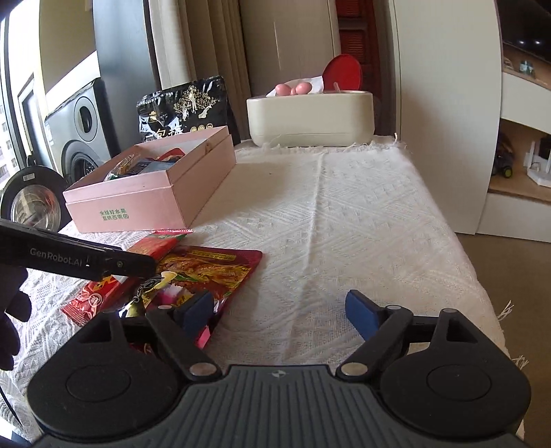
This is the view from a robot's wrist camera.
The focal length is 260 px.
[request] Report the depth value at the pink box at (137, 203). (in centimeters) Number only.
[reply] 24.4
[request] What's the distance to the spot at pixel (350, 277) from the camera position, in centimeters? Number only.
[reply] 17.6
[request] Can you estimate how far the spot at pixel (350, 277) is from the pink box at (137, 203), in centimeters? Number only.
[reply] 22.2
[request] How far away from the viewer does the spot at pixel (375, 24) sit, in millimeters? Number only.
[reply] 818
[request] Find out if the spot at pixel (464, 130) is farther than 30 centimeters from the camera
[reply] Yes.
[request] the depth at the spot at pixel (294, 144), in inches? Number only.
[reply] 17.6
